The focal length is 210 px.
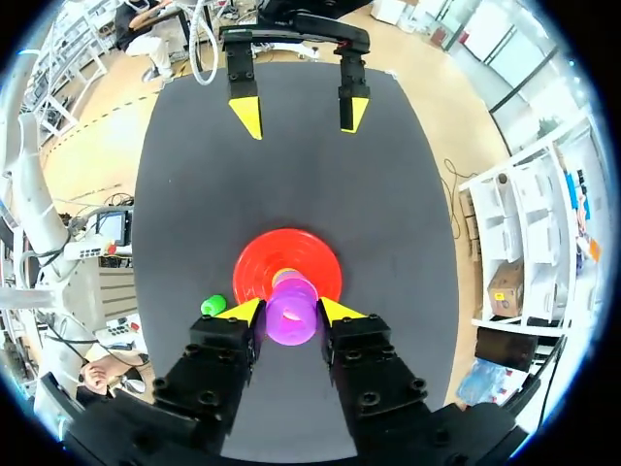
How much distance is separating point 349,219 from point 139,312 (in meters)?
0.439

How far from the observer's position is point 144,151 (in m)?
0.333

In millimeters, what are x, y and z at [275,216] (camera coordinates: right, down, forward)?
(-38, -16, 339)

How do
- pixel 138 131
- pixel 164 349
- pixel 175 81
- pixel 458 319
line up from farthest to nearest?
pixel 138 131
pixel 175 81
pixel 458 319
pixel 164 349

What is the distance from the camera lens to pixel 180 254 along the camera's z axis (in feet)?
1.018

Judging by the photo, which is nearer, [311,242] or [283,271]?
[283,271]

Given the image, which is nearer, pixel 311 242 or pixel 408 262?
pixel 311 242

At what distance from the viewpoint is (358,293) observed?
0.332 m

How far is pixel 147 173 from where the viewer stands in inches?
12.84

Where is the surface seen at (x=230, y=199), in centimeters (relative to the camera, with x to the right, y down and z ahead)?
(-11.6, -4.6, 33.6)

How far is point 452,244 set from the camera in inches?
14.64

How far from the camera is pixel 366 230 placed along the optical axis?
1.154ft

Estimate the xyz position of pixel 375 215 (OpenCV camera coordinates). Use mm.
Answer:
(143, -21, 359)

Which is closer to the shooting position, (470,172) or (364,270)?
(364,270)

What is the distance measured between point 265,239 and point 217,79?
1.369 feet

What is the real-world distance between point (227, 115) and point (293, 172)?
0.195 metres

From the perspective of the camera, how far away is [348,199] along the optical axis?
0.358 metres

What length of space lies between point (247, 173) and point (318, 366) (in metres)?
0.368

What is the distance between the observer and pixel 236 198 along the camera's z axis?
0.337m

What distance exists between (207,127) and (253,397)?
538mm

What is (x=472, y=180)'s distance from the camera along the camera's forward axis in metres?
1.104

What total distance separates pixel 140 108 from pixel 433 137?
2.487 m

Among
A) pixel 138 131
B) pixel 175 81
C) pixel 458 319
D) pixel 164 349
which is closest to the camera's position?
pixel 164 349
